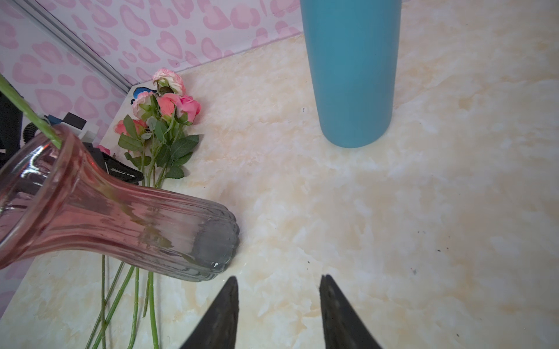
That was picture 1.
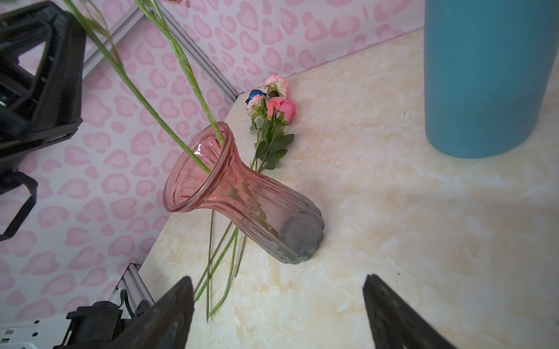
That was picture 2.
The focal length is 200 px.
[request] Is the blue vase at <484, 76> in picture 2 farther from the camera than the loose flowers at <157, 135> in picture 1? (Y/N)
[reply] N.
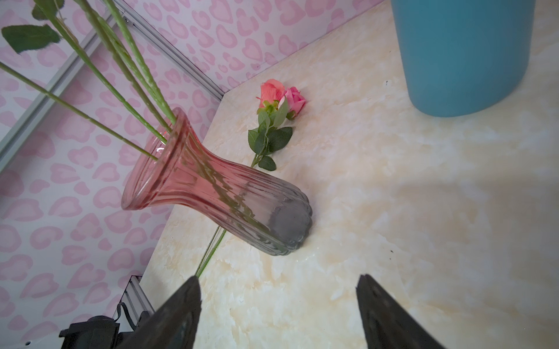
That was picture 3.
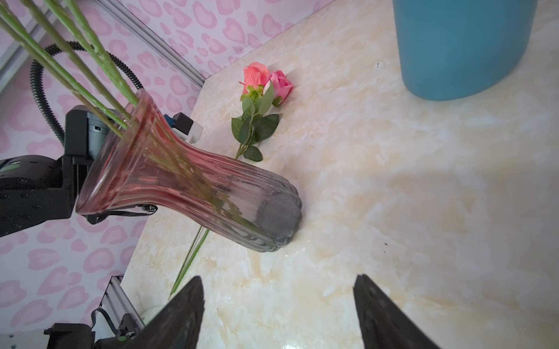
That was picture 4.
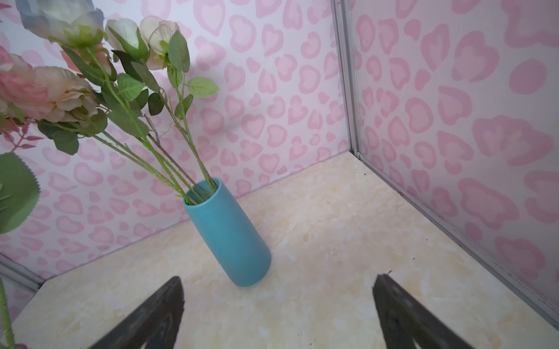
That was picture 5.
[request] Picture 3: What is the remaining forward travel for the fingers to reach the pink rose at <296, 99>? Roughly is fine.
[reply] Around 0.36 m.
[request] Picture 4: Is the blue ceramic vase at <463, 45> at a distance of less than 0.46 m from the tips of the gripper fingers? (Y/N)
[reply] Y.
